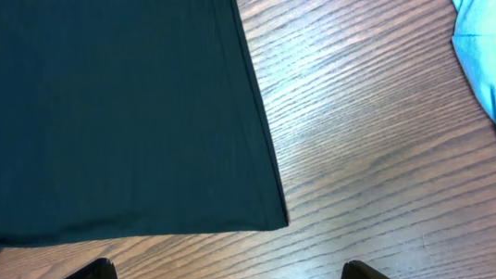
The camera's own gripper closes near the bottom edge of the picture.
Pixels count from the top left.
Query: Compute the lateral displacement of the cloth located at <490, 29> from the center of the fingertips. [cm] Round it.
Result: right: 18
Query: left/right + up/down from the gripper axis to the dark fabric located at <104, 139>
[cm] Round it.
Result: left: 14 and down: 4
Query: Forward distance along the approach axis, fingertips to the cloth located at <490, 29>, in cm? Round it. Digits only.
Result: 15
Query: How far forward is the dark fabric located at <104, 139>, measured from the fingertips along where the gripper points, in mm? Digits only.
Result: 243
